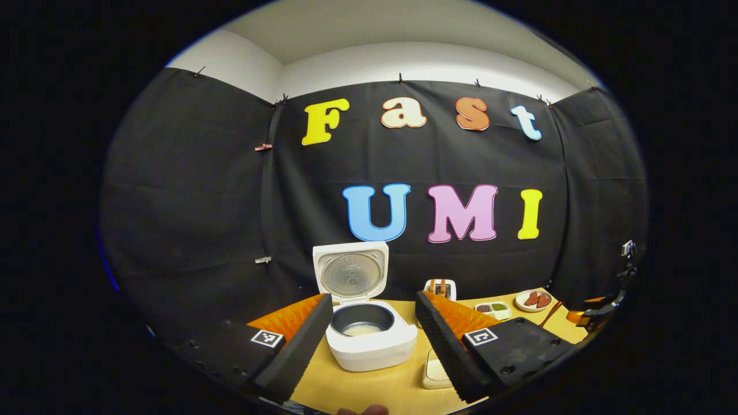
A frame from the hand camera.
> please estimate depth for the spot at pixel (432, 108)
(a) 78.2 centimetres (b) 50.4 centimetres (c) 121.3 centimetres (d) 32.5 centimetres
a
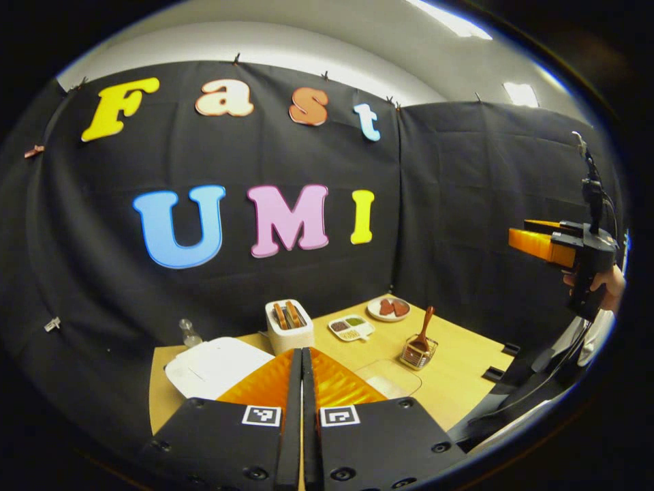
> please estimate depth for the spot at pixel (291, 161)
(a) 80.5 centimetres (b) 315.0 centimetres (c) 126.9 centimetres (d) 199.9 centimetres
a
